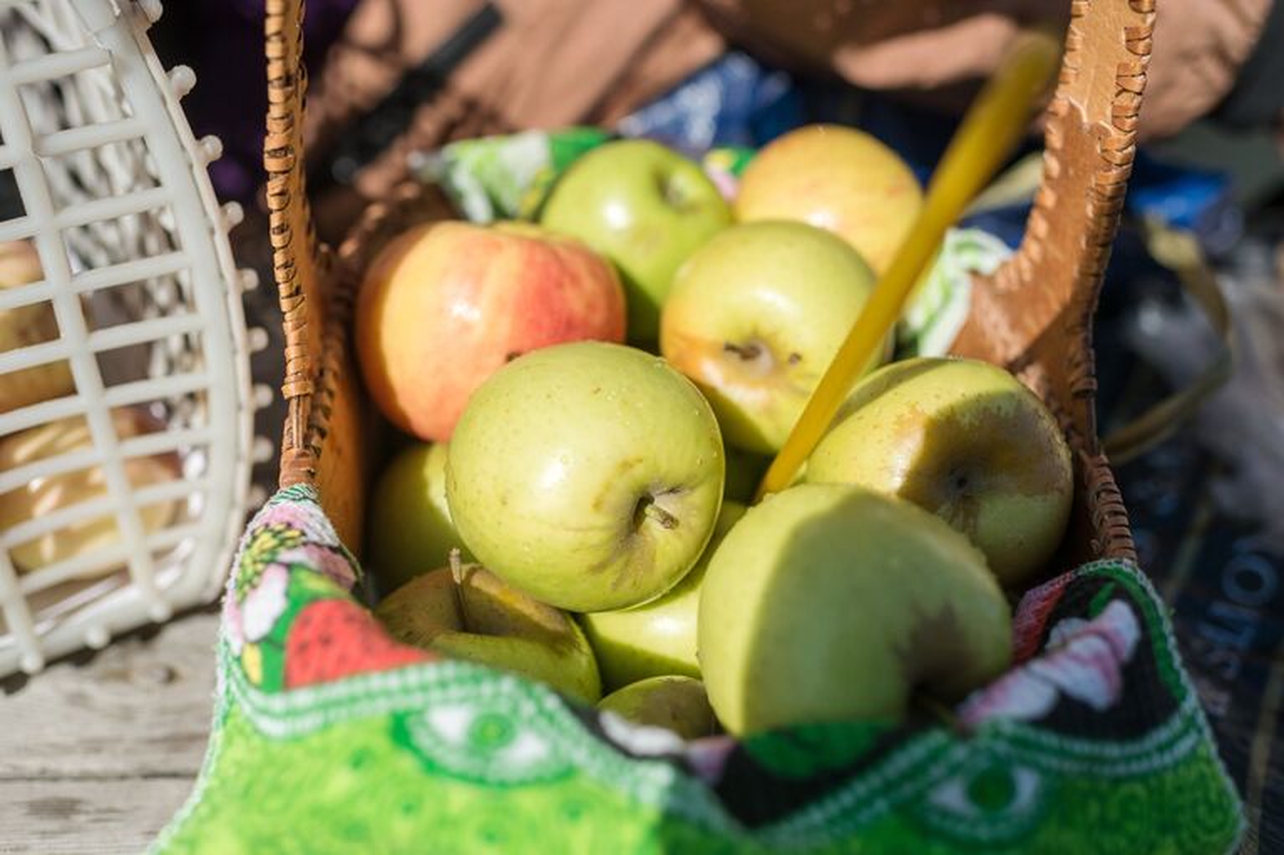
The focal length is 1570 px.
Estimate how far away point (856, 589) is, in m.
0.355
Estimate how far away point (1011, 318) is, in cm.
51.7
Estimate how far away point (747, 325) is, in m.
0.480
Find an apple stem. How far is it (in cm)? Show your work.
Position in the image: (459, 584)
Endpoints: (454, 547), (464, 628)
Apparent span = √((464 − 454)² + (628 − 547)²) = 82 px
True span ≈ 2.2 cm
Depth = focal length × true span ÷ apparent span = 1570 × 2.2 ÷ 82 = 42.1 cm
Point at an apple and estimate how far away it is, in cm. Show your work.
Position in the image: (846, 611)
Endpoints: (698, 621), (1003, 598)
Apparent span = √((1003 − 698)² + (621 − 598)²) = 306 px
True span ≈ 7.0 cm
Depth = focal length × true span ÷ apparent span = 1570 × 7.0 ÷ 306 = 35.9 cm
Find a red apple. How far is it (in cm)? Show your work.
Position in the image: (474, 313)
Endpoints: (360, 360), (601, 260)
Apparent span = √((601 − 360)² + (360 − 260)²) = 261 px
True span ≈ 8.0 cm
Depth = focal length × true span ÷ apparent span = 1570 × 8.0 ÷ 261 = 48.1 cm
